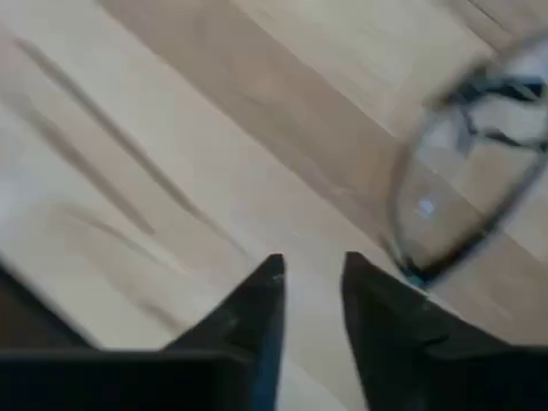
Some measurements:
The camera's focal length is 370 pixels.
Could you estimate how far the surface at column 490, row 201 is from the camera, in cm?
around 17.1 centimeters
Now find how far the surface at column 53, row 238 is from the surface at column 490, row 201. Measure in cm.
around 27.2 centimeters
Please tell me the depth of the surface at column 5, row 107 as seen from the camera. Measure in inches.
around 9.5 inches
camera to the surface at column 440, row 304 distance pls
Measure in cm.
around 19.1 centimeters
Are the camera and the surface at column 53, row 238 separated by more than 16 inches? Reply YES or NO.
NO
